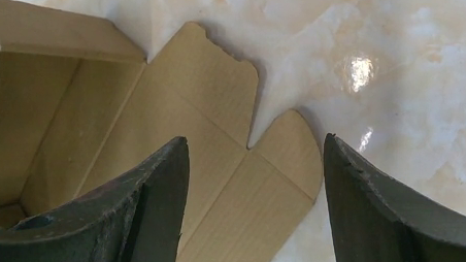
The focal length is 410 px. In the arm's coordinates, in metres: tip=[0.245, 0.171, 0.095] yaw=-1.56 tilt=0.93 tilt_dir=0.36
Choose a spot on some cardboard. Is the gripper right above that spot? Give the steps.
Cardboard: at (53, 105)
Spot straight below the gripper: (320, 122)
Offset right in the picture ≈ -0.202 m
Offset up in the picture ≈ 0.003 m
Picture right, in the arm's axes = (cos(yaw), sin(yaw)) = (cos(-1.56), sin(-1.56)) = (0.011, -1.000)
Picture up, in the arm's axes = (-sin(yaw), cos(yaw)) = (1.000, 0.011)
Move = offset right × picture right + offset up × picture up = -0.202 × (0.011, -1.000) + 0.003 × (1.000, 0.011) = (0.001, 0.202) m
Goal = tip + move = (0.245, 0.171) + (0.001, 0.202) = (0.246, 0.373) m
Length of the move = √(0.001² + 0.202²) = 0.202 m
Lined up (within 0.02 m)? 0.202 ≥ 0.02, so no
